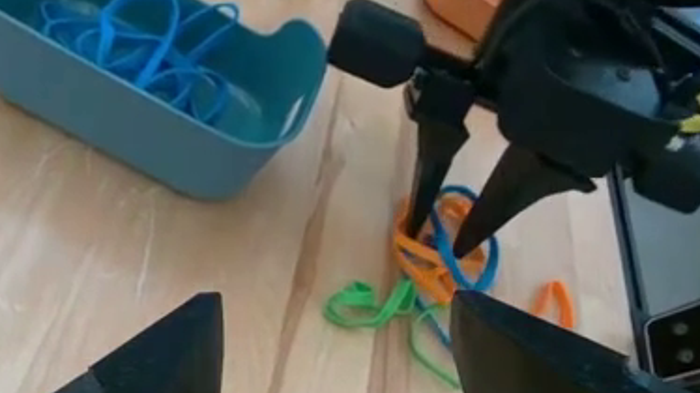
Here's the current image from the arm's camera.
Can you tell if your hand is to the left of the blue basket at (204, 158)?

no

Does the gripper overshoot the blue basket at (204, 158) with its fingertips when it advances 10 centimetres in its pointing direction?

no

